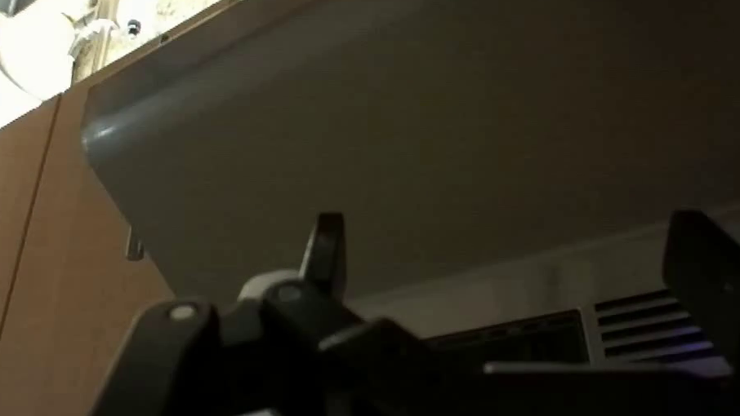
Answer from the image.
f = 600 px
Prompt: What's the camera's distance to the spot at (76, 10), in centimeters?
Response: 131.2 cm

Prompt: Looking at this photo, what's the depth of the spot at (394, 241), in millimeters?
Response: 294 mm

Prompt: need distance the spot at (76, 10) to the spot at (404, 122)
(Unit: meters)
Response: 1.315 m

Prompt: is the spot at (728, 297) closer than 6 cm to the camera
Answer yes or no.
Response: no

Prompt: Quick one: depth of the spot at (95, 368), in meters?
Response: 0.456 m

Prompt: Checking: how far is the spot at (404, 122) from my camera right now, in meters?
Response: 0.240 m

